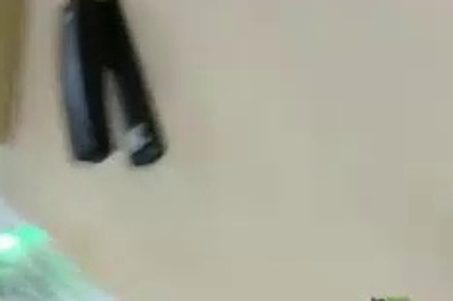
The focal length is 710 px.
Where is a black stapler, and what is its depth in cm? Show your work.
Pixel: (96, 43)
Edge pixels: (62, 94), (140, 70)
Apparent size = sqrt((140 - 62)^2 + (94 - 70)^2) = 82 px
Physical size: about 5.3 cm
Depth = focal length * physical size / apparent size = 710 * 5.3 / 82 = 45.9 cm
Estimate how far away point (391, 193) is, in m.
0.312
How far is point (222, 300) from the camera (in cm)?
41.1
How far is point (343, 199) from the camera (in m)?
0.335
